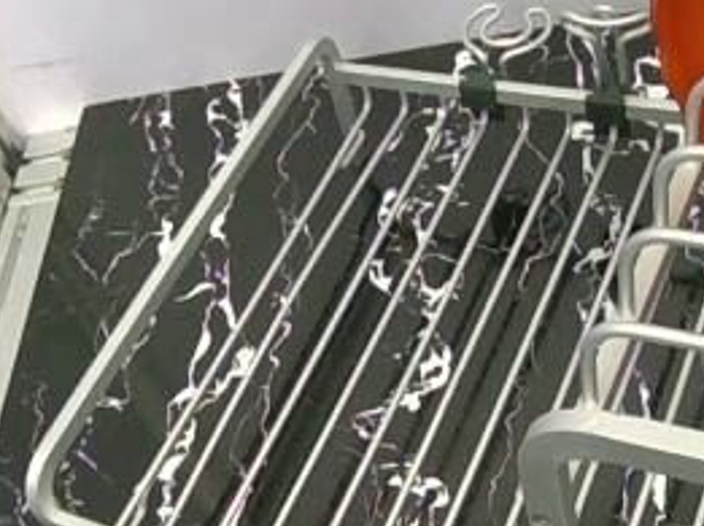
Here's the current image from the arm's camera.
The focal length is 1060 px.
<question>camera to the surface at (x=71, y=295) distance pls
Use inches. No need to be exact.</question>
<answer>25 in</answer>
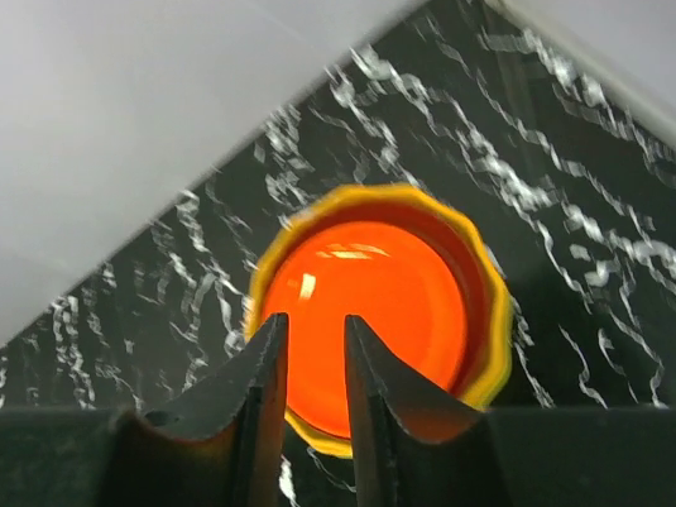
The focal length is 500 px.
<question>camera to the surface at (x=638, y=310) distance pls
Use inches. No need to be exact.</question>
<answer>13 in</answer>
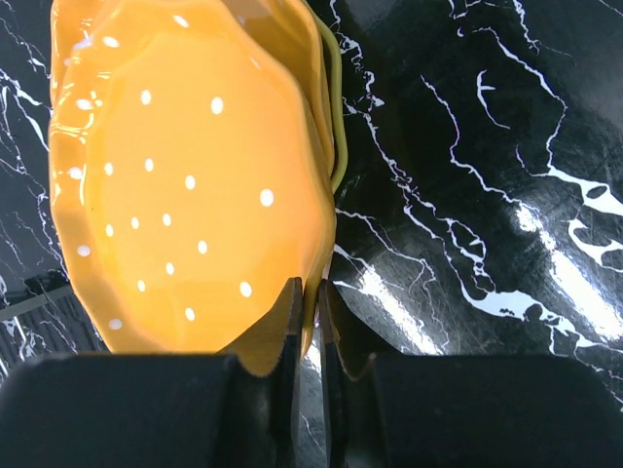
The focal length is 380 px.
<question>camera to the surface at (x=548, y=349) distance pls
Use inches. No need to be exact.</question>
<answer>7 in</answer>
